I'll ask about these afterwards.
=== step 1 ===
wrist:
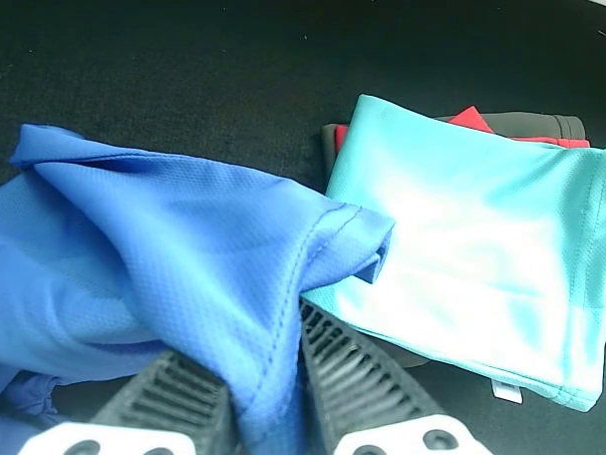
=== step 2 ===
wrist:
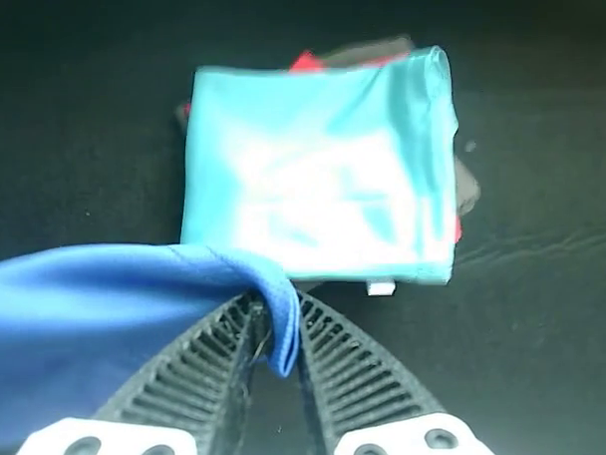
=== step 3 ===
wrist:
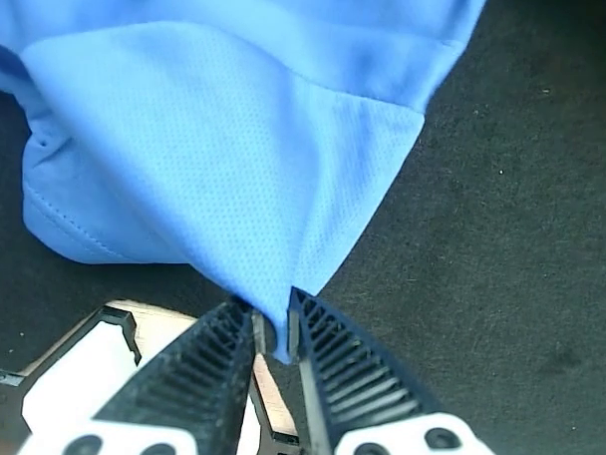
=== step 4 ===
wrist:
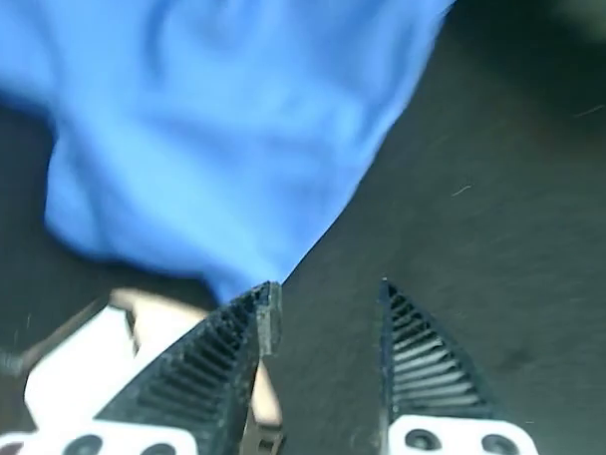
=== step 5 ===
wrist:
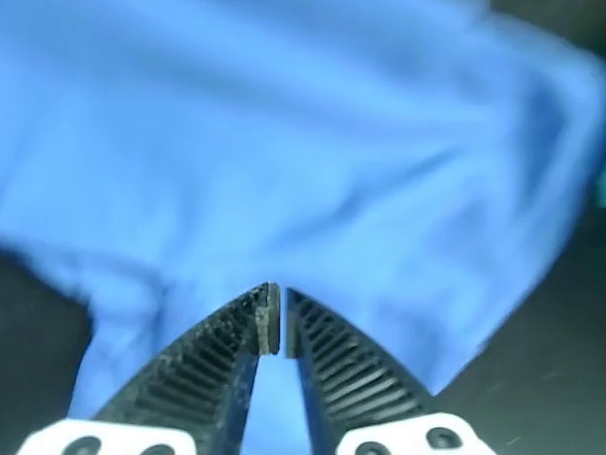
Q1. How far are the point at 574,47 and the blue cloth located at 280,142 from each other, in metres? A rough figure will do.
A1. The real-world distance between the point at 574,47 and the blue cloth located at 280,142 is approximately 0.13 m.

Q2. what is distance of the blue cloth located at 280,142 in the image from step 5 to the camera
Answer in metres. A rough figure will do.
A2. The camera sees the blue cloth located at 280,142 in the image from step 5 at a depth of 0.19 m.

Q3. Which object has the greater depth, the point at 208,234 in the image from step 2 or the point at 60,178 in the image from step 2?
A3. Of the pair the point at 208,234 in the image from step 2 and the point at 60,178 in the image from step 2, the one farther out is the point at 60,178 in the image from step 2.

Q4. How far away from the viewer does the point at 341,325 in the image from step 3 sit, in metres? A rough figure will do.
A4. The estimated depth of the point at 341,325 in the image from step 3 from the camera is 0.11 m.

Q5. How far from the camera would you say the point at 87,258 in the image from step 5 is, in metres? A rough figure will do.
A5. Seen from the camera, the point at 87,258 in the image from step 5 lies at a depth of 0.19 m.

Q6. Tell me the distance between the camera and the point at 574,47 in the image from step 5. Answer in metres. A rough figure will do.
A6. The camera is separated from the point at 574,47 in the image from step 5 by 0.20 m.

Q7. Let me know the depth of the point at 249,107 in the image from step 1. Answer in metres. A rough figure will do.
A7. Measured from the camera, the point at 249,107 in the image from step 1 is 0.30 m away.

